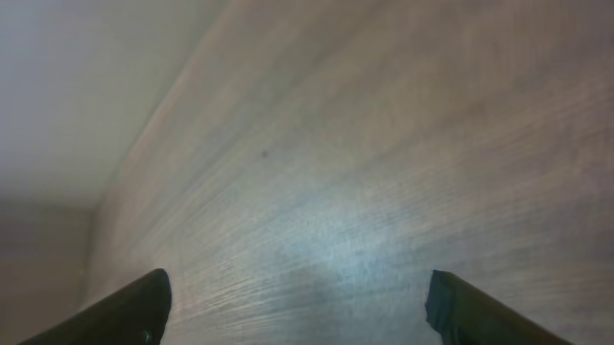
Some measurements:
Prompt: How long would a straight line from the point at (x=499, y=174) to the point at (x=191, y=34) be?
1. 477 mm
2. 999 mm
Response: 1

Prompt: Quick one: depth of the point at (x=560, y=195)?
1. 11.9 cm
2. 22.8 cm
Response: 1

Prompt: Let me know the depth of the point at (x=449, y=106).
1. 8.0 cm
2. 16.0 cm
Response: 2

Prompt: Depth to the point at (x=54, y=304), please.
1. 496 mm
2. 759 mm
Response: 2

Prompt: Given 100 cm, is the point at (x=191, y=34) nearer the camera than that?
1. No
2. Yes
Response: 2

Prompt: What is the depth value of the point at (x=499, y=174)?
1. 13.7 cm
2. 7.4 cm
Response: 1

